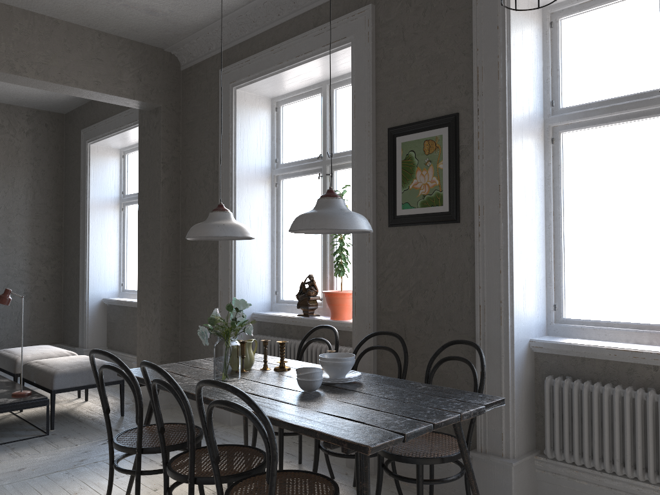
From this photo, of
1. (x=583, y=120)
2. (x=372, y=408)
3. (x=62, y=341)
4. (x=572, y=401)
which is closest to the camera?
(x=372, y=408)

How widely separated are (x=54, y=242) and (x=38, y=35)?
3.58m

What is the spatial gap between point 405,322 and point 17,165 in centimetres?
599

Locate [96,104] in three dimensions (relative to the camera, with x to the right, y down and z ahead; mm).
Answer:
(-3075, -1707, 6796)

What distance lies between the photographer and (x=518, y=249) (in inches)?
118

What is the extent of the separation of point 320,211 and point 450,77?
133 centimetres

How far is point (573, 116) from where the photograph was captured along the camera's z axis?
10.2ft

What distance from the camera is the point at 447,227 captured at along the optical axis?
3244mm

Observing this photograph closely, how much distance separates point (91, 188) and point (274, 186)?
10.3 ft

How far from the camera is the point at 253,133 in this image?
4860 mm

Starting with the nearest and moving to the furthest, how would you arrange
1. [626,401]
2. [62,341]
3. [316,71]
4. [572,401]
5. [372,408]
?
[372,408]
[626,401]
[572,401]
[316,71]
[62,341]

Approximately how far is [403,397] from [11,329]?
635cm

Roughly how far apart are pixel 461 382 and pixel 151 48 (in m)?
4.07

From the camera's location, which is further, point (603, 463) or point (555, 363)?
point (555, 363)

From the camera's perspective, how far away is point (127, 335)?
6.59m

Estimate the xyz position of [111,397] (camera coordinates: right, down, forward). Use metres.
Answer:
(-2.41, 1.48, 5.65)

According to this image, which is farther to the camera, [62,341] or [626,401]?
[62,341]

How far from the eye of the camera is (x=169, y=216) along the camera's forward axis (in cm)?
527

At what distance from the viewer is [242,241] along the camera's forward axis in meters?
4.75

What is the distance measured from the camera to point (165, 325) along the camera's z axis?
5223mm

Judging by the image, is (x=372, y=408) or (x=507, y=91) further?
(x=507, y=91)

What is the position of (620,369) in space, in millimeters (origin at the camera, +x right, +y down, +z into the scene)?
(1294, 595, 2780)

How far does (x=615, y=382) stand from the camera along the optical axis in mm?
2794
